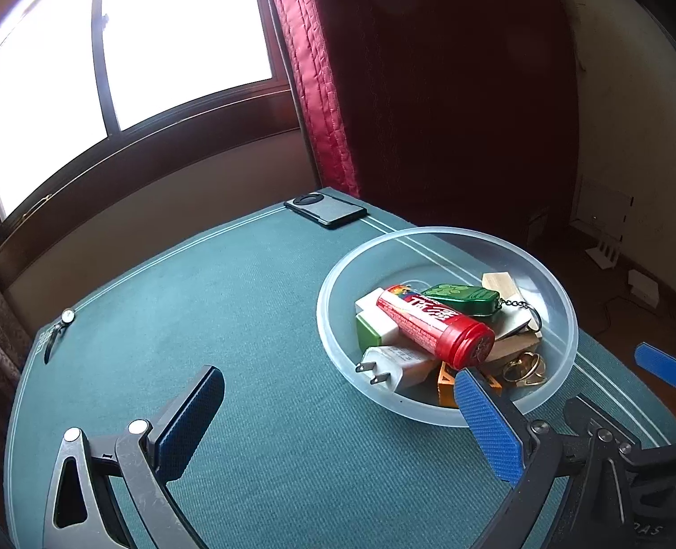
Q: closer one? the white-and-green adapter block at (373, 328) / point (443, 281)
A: white-and-green adapter block at (373, 328)
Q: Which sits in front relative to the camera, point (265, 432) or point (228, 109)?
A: point (265, 432)
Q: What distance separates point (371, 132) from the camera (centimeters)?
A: 44.7
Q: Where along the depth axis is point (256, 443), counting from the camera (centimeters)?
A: 16.1
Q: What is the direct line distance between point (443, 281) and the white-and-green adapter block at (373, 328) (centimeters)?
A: 12.9
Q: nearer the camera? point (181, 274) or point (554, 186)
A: point (181, 274)
